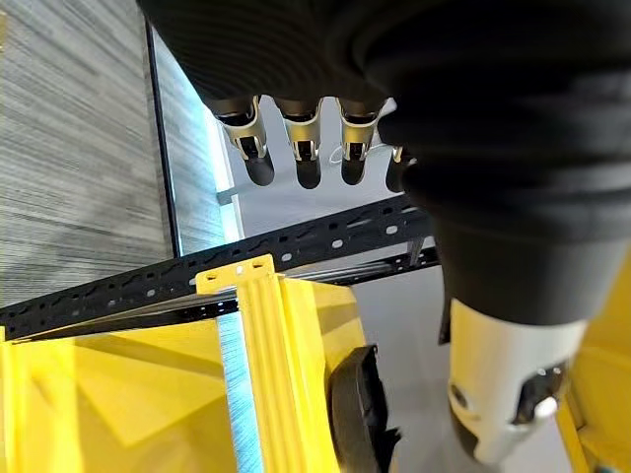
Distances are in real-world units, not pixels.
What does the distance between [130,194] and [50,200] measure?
0.693 ft

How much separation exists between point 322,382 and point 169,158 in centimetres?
94.0

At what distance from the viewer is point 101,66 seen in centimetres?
84.3

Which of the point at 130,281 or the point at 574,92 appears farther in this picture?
the point at 130,281

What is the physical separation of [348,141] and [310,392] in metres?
0.244

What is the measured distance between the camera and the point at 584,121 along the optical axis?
0.153ft

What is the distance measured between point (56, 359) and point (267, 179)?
47.6 cm

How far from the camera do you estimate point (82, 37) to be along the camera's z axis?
80.2cm

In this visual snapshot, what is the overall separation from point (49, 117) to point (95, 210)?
0.218 m

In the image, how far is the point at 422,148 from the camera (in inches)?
2.45

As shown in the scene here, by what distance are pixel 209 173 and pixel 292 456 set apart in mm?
1118

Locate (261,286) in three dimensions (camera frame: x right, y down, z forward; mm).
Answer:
(-60, 32, 310)

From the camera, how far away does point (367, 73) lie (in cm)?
6.6

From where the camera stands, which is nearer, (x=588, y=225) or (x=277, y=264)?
(x=588, y=225)

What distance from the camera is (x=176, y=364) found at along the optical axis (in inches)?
25.72

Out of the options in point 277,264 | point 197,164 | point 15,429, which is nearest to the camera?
point 277,264

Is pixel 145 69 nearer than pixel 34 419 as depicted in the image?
No

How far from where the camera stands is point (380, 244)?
0.298m

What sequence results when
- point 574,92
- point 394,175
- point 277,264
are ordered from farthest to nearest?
point 277,264
point 394,175
point 574,92

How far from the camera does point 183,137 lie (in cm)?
109.0

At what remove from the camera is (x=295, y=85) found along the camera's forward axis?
3.34 inches

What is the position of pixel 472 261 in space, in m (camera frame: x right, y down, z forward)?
(0.031, 0.001, 0.063)

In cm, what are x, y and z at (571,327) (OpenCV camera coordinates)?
(5.0, 1.5, 6.2)
